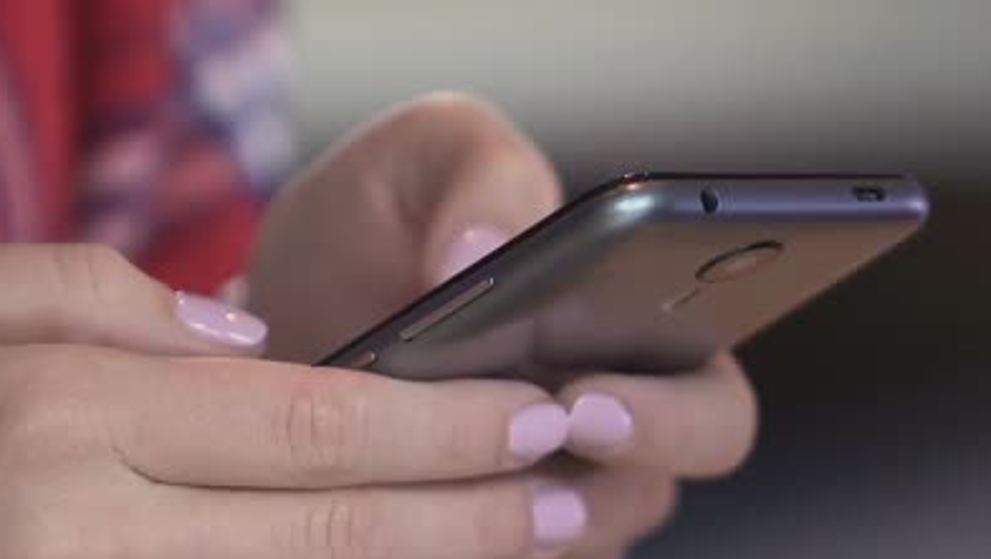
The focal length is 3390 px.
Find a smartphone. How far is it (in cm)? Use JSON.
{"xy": [643, 276], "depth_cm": 46.6}
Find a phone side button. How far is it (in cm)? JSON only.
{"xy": [446, 309], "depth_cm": 46.3}
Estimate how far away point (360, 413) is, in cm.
47.1
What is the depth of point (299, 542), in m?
0.47
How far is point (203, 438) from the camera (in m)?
0.46
